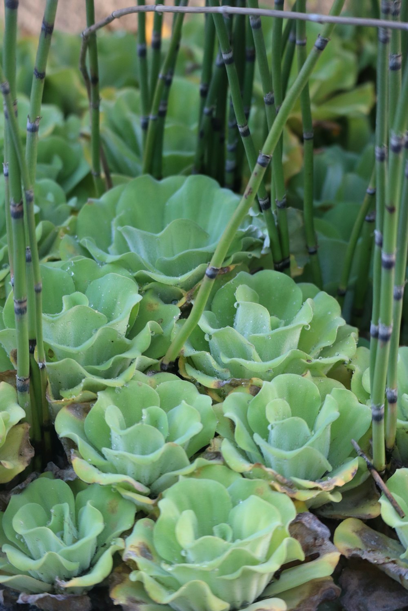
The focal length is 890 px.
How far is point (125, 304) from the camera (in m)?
0.68
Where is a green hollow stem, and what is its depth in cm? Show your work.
Position in the image: (378, 182)
Opposite edges: (378, 442), (384, 2)
Apparent span = √((384 - 378)² + (442 - 2)²) = 440 px
Actual span ≈ 29.8 cm
Depth = focal length · actual span / apparent span = 890 · 29.8 / 440 = 60.3 cm
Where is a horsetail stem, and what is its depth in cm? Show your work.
Position in the image: (354, 239)
Opposite edges: (340, 306), (373, 169)
Apparent span = √((373 - 340)² + (306 - 169)²) = 141 px
Actual span ≈ 12.3 cm
Depth = focal length · actual span / apparent span = 890 · 12.3 / 141 = 77.6 cm
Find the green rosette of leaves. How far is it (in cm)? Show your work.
Position in the image: (165, 228)
Opposite edges: (77, 228), (260, 232)
Apparent span = √((260 - 77)² + (232 - 228)²) = 183 px
Actual span ≈ 16.0 cm
Depth = focal length · actual span / apparent span = 890 · 16.0 / 183 = 77.8 cm
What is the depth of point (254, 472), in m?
0.62
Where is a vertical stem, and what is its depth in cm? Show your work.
Position in the image: (160, 91)
Opposite edges: (142, 172), (183, 2)
Apparent span = √((183 - 142)² + (172 - 2)²) = 175 px
Actual span ≈ 16.1 cm
Depth = focal length · actual span / apparent span = 890 · 16.1 / 175 = 81.9 cm
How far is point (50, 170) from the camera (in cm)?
90.0
